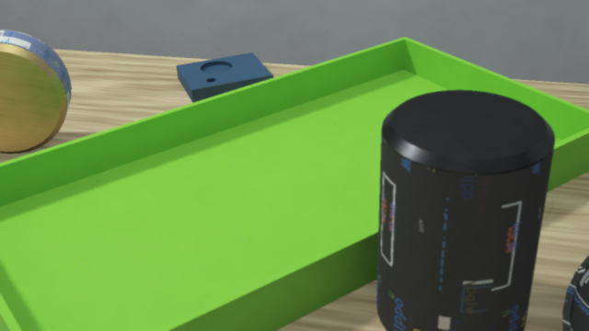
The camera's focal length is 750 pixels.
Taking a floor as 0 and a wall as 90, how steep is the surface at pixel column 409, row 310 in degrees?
90
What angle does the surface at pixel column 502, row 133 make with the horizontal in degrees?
0
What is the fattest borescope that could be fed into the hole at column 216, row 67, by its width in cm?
2.8
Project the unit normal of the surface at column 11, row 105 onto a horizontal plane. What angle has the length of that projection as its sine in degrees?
90
